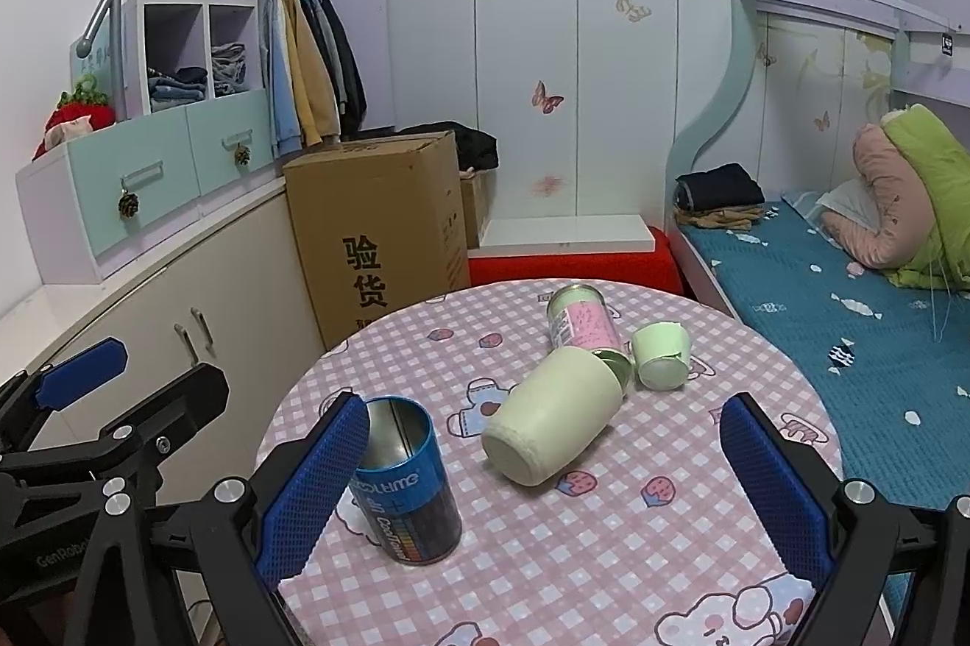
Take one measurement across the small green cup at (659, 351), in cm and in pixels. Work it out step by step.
Actual size ≈ 7.0 cm
Opposite edges: (658, 322), (661, 391)
Size in the image = √((661 − 658)² + (391 − 322)²) = 69 px
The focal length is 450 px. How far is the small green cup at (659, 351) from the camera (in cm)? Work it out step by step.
Depth = focal length × actual size / size in the image = 450 × 7.0 / 69 = 45.7 cm
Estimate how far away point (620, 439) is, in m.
0.387
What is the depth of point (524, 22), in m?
1.601
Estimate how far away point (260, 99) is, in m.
1.117
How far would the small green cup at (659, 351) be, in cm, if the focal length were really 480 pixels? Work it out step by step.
Depth = focal length × actual size / size in the image = 480 × 7.0 / 69 = 48.7 cm
